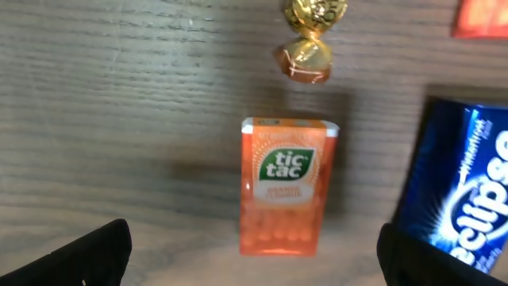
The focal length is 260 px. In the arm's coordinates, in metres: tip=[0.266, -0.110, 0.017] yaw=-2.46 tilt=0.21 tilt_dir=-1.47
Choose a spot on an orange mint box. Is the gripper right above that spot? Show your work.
Orange mint box: pixel (287, 184)
Spot straight below the gripper: (247, 218)
Offset right in the picture ~ 0.016 m
Offset up in the picture ~ 0.017 m
Picture right, in the arm's axes = (cos(yaw), sin(yaw)) = (cos(-2.46), sin(-2.46)) = (-0.777, -0.630)
Picture up, in the arm's axes = (-sin(yaw), cos(yaw)) = (0.630, -0.777)
Move = offset right * picture right + offset up * picture up = 0.016 * (-0.777, -0.630) + 0.017 * (0.630, -0.777) = (-0.002, -0.023) m
Target = tip + move = (0.266, -0.110) + (-0.002, -0.023) = (0.264, -0.133) m
Length of the move = sqrt((-0.002)**2 + (-0.023)**2) = 0.023 m
Lined up (within 0.02 m)? 0.023 >= 0.02, so no
